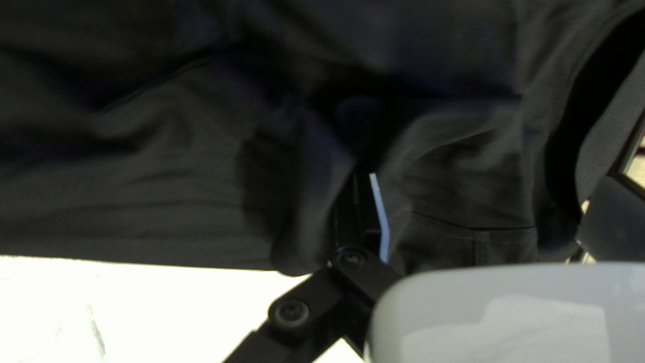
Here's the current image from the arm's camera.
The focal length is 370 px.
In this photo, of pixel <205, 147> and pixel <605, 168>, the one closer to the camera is pixel <205, 147>.
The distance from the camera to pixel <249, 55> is one hundred seventy-four millimetres.
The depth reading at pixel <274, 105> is one hundred seventy-eight millimetres.
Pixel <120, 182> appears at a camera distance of one hundred eighty-one millimetres.
